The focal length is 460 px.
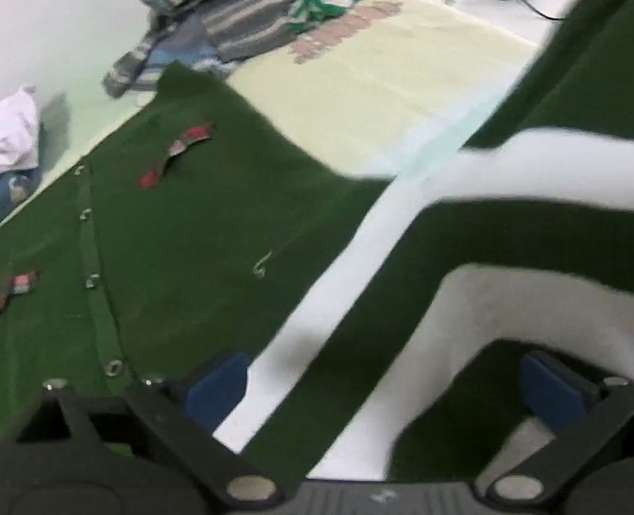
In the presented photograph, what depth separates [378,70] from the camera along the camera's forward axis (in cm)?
34.6

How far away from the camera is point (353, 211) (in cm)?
25.0

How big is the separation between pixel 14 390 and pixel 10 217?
266mm

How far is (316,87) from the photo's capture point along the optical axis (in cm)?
36.0

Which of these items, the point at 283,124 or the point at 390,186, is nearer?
the point at 390,186

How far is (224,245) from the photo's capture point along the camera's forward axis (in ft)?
0.893

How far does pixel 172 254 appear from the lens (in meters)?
0.286

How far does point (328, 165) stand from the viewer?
0.294m

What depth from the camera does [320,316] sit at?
0.212 metres

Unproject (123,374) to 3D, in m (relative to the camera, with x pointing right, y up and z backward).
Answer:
(-0.112, -0.066, -0.237)

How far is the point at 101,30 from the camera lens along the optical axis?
0.582 meters

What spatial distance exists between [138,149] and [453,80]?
11.07 inches

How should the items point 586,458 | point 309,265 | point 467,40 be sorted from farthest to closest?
point 467,40 → point 309,265 → point 586,458

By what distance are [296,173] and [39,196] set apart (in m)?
0.323

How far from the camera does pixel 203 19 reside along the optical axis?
457 mm

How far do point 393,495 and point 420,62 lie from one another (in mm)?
345

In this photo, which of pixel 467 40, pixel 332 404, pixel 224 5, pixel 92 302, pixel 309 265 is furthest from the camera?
pixel 224 5

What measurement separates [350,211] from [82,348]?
0.192 meters

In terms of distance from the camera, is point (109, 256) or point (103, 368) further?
point (109, 256)

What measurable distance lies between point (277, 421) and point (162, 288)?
4.78 inches

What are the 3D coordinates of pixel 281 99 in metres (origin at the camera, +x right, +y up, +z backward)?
(-0.032, 0.131, -0.367)

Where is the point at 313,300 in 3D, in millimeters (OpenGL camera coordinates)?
(-2, -21, -221)

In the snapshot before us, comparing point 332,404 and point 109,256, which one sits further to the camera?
point 109,256
